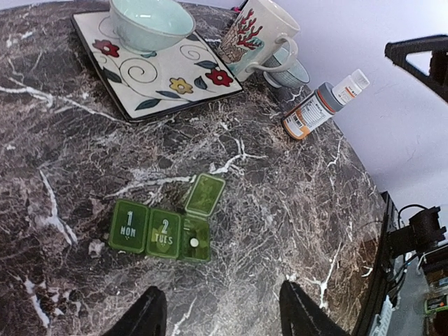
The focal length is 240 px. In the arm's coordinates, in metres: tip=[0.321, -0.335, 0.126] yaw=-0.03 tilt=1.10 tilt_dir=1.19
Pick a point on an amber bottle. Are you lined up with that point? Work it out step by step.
Amber bottle: pixel (315, 112)
Where the gripper would land, going straight down: (147, 298)
Offset right in the picture ~ 0.210 m
Offset up in the picture ~ 0.262 m
Picture right, in the arm's axes = (cos(yaw), sin(yaw)) = (cos(-0.03), sin(-0.03)) = (1.000, -0.030)
Picture up, in the arm's axes = (-sin(yaw), cos(yaw)) = (0.030, 1.000)
Move = offset right * picture right + offset up * picture up = 0.210 * (1.000, -0.030) + 0.262 * (0.030, 1.000) = (0.218, 0.256) m
Goal = tip + move = (0.321, -0.335) + (0.218, 0.256) = (0.539, -0.079) m
Distance to move = sqrt(0.218**2 + 0.256**2) = 0.336 m
Lined up (within 0.02 m)? 0.336 >= 0.02, so no
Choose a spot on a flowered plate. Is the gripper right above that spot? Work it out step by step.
Flowered plate: pixel (162, 78)
Where the gripper would land, going straight down: (147, 298)
Offset right in the picture ~ -0.022 m, after correcting for the viewing angle (in raw pixels, the point is right of the landing spot)
Offset up in the picture ~ 0.250 m
Picture right, in the arm's axes = (cos(yaw), sin(yaw)) = (cos(-0.03), sin(-0.03)) = (1.000, -0.030)
Picture up, in the arm's axes = (-sin(yaw), cos(yaw)) = (0.030, 1.000)
Move = offset right * picture right + offset up * picture up = -0.022 * (1.000, -0.030) + 0.250 * (0.030, 1.000) = (-0.014, 0.251) m
Goal = tip + move = (0.321, -0.335) + (-0.014, 0.251) = (0.307, -0.084) m
Distance to move = sqrt((-0.014)**2 + 0.251**2) = 0.251 m
Lined up (within 0.02 m)? 0.251 >= 0.02, so no
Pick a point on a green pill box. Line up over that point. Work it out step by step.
Green pill box: pixel (164, 227)
Where the gripper would land, going straight down: (147, 298)
Offset right in the picture ~ 0.003 m
Offset up in the picture ~ 0.057 m
Picture right, in the arm's axes = (cos(yaw), sin(yaw)) = (cos(-0.03), sin(-0.03)) = (1.000, -0.030)
Picture up, in the arm's axes = (-sin(yaw), cos(yaw)) = (0.030, 1.000)
Move = offset right * picture right + offset up * picture up = 0.003 * (1.000, -0.030) + 0.057 * (0.030, 1.000) = (0.005, 0.057) m
Goal = tip + move = (0.321, -0.335) + (0.005, 0.057) = (0.326, -0.278) m
Distance to move = sqrt(0.005**2 + 0.057**2) = 0.057 m
Lined up to begin with (within 0.02 m)? 0.057 >= 0.02, so no
